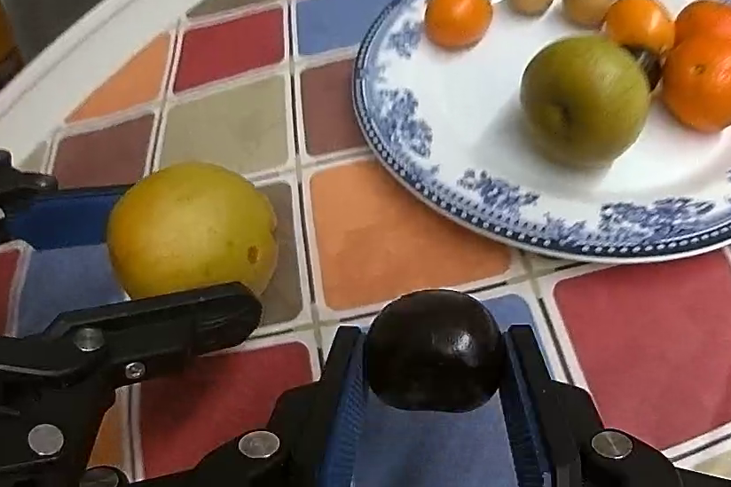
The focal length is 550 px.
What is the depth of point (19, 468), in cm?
6.1
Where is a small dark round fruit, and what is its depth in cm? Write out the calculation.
Pixel: (433, 352)
Opposite edges: (365, 351), (504, 351)
Size in pixels = 504 − 365 = 139 px
Actual size ≈ 2.8 cm
Distance = focal length × actual size / size in pixels = 550 × 2.8 / 139 = 11.1 cm
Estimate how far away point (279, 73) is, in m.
0.276
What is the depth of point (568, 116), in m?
0.189
